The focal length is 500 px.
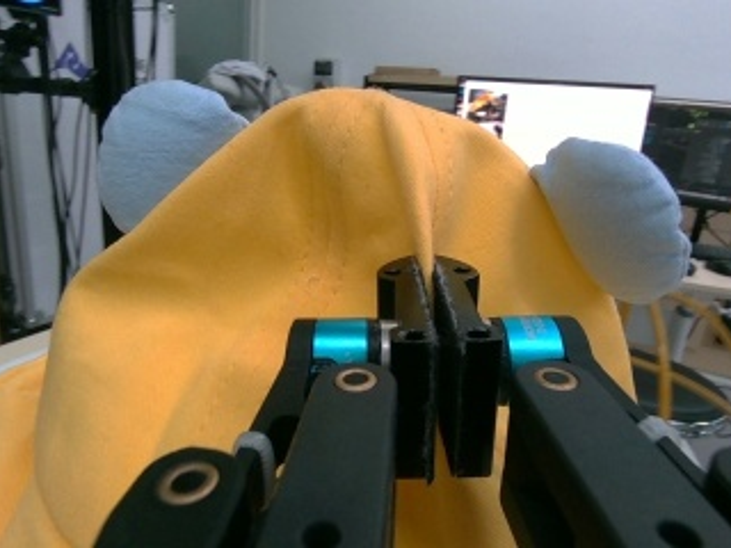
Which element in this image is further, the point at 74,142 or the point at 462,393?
the point at 74,142

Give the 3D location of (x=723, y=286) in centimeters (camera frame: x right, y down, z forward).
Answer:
(91.3, 3.2, 124.5)

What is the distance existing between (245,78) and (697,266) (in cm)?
230.3

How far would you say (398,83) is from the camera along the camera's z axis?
2830mm

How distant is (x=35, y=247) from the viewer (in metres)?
1.692

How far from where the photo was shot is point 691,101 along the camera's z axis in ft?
4.866

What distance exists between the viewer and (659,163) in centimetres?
155.8

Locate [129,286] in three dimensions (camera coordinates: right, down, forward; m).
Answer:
(-0.075, 0.004, 0.158)

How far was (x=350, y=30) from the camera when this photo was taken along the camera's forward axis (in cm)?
307.2

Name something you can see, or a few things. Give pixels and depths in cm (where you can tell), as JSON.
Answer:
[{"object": "blue ear", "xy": [611, 218]}, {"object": "orange hat", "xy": [234, 309], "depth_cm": 16.2}]

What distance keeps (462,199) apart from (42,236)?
1.911m

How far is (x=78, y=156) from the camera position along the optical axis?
1353 millimetres

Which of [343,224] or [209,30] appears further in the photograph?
[209,30]

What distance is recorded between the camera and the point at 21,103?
5.159 ft

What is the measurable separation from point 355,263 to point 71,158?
1.453 meters

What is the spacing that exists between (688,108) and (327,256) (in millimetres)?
1730

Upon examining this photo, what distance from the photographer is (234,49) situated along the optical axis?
324.3 cm

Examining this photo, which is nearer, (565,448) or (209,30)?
(565,448)
